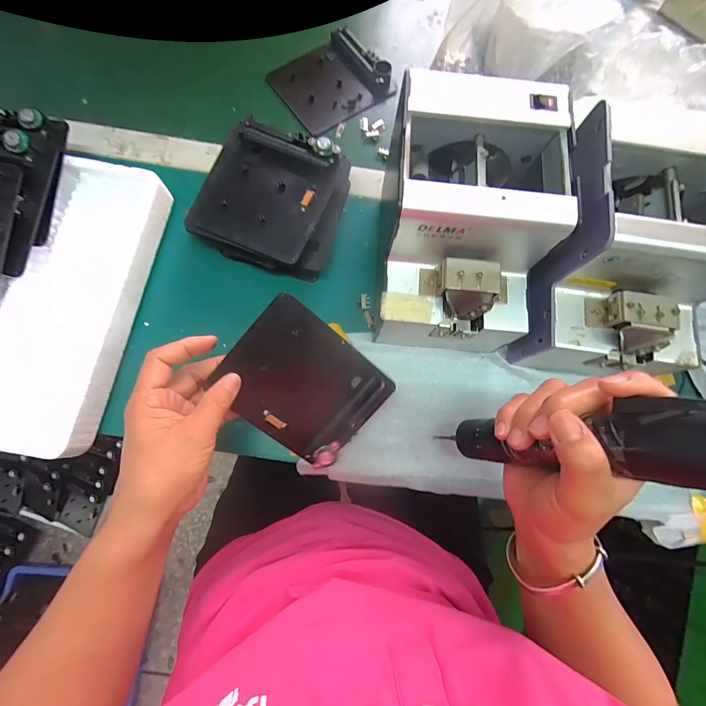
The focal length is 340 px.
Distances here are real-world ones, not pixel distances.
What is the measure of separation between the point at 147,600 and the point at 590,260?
41.0 cm

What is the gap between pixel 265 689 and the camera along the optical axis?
18.5cm

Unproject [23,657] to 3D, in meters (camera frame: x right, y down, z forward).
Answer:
(-0.210, 0.194, 0.217)

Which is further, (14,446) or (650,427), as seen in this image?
(14,446)

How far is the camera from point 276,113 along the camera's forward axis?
1.379 ft

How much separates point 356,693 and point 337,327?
273mm

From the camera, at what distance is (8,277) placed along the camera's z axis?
32.2cm

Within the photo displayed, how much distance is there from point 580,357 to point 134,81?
1.957 feet

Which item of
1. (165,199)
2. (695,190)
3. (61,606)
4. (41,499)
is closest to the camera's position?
(61,606)

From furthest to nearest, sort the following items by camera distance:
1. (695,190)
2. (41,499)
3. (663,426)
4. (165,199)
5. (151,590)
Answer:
1. (41,499)
2. (165,199)
3. (695,190)
4. (151,590)
5. (663,426)

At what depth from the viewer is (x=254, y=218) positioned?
32.7 cm

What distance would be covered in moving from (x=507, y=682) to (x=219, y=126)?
571mm

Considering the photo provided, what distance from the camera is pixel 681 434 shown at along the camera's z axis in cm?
16.7

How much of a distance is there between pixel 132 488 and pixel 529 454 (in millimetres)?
279

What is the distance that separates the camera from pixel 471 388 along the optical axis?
1.157 feet

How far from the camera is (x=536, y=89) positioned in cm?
25.4

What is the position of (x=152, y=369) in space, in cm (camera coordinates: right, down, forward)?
(-15.1, 1.2, 25.7)

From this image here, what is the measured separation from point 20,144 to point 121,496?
328 mm

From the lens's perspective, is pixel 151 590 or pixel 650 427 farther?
pixel 151 590

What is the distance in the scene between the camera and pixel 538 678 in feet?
0.68

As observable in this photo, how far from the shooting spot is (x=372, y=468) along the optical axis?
330 mm

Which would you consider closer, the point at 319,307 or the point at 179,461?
the point at 179,461

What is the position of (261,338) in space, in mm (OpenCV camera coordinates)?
(-75, -12, 281)
